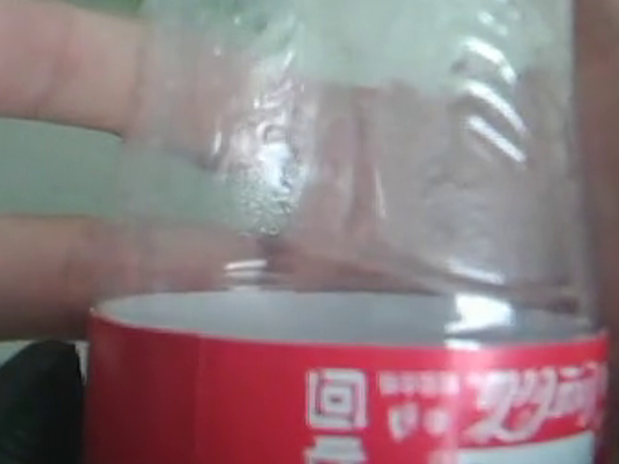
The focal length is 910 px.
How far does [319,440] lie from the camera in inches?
3.15

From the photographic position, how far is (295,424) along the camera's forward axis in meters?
0.080

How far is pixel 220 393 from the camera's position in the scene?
0.270 feet

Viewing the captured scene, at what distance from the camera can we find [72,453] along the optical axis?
10.6 centimetres

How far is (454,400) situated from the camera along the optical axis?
0.268ft

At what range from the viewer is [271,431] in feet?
0.264

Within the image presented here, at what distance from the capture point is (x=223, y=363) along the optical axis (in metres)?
0.083

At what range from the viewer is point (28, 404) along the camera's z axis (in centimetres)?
9.7
